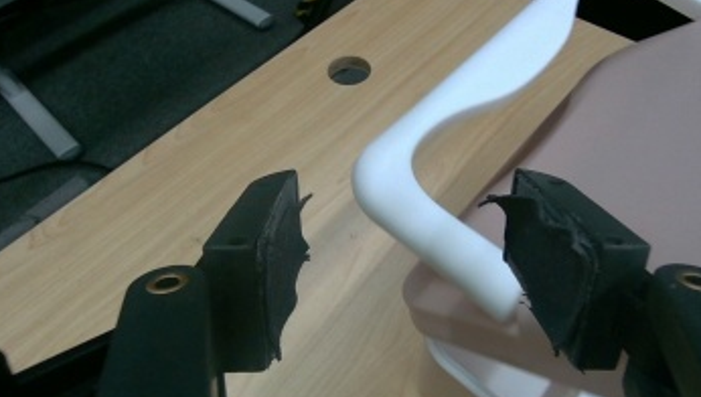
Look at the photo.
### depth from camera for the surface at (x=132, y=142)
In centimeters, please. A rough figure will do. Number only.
138

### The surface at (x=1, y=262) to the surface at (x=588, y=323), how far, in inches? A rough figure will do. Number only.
19

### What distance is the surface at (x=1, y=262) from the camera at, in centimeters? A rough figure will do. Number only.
40

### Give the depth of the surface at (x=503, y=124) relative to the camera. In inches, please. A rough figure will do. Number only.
18

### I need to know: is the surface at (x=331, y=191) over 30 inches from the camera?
No.

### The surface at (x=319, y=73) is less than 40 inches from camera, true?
Yes.

